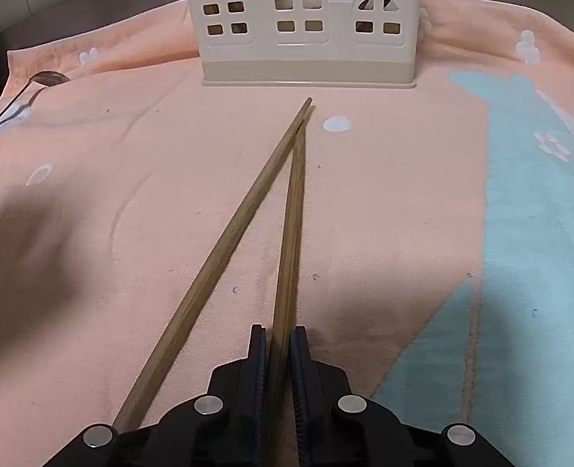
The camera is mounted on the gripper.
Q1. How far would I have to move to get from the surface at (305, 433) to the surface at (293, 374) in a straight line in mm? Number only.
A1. 26

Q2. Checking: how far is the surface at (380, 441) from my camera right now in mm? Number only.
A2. 59

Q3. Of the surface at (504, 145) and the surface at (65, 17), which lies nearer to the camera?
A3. surface at (504, 145)

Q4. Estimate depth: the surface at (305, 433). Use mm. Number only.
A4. 67

